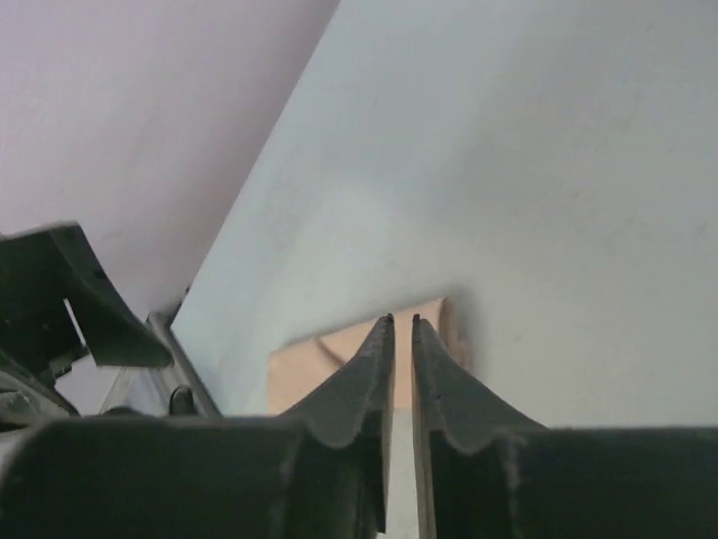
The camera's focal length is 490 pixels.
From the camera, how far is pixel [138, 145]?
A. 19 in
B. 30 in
B
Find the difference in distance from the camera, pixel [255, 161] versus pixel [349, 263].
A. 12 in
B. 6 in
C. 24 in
A
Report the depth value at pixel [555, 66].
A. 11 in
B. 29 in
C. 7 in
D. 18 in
D
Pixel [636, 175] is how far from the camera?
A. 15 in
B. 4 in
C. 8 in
A
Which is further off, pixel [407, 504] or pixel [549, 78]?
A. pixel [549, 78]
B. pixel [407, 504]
A
